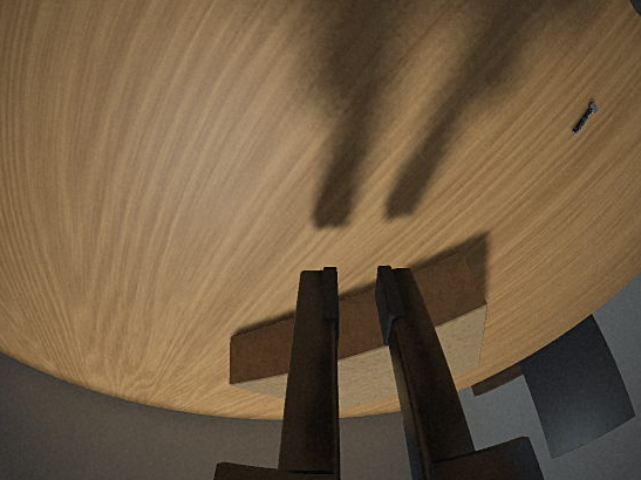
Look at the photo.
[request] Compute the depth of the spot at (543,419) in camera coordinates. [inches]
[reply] 41.9
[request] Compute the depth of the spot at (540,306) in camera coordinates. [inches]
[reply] 10.3
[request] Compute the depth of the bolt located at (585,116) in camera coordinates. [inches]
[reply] 3.2
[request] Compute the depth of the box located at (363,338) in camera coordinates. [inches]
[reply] 5.6
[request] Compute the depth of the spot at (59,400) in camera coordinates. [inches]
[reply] 11.7
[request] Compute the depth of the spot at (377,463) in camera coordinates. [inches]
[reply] 23.7
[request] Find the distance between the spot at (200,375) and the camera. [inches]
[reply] 10.0
